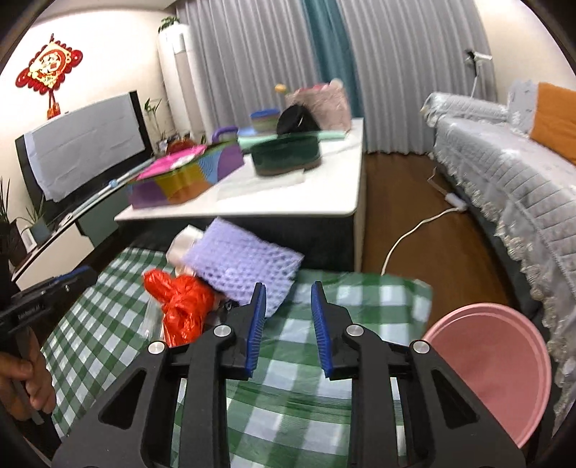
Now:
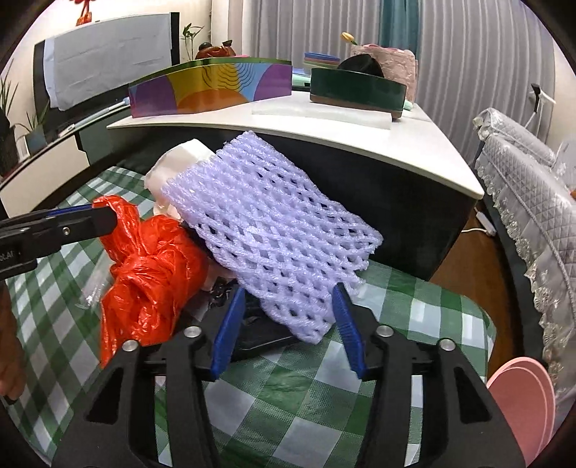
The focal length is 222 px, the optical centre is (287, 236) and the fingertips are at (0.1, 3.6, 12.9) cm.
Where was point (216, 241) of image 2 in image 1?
[212, 279]
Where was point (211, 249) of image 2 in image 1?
[211, 284]
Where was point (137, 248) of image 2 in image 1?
[176, 292]
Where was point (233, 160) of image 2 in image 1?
[212, 237]
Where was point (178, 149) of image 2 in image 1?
[182, 234]
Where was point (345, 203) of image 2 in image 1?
[278, 241]
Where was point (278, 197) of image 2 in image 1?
[239, 251]
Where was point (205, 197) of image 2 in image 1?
[203, 260]
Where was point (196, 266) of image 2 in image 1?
[207, 295]
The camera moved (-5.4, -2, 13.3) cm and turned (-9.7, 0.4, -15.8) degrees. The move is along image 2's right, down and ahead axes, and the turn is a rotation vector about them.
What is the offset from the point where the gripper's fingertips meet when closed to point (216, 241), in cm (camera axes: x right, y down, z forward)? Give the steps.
Same point in image 1: (212, 279)
Lens distortion: too large to triangulate
Depth ≈ 12.4 cm
Right of the camera ≈ -4.2 cm
Down from the camera ≈ 0.3 cm
Offset = (right, down, depth) - fingertips = (-4.2, 0.3, 12.4) - (0.1, 3.6, 12.9) = (-4.3, -3.3, -0.5) cm
Is that point where the fingertips would close? no
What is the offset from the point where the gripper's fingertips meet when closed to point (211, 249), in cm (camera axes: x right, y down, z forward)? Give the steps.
Same point in image 1: (211, 284)
Lens distortion: too large to triangulate
Depth ≈ 12.4 cm
Right of the camera ≈ -4.5 cm
Down from the camera ≈ 0.8 cm
Offset = (right, down, depth) - fingertips = (-4.5, 0.8, 12.4) - (0.1, 3.6, 12.9) = (-4.6, -2.8, -0.5) cm
Is that point where the fingertips would close? no
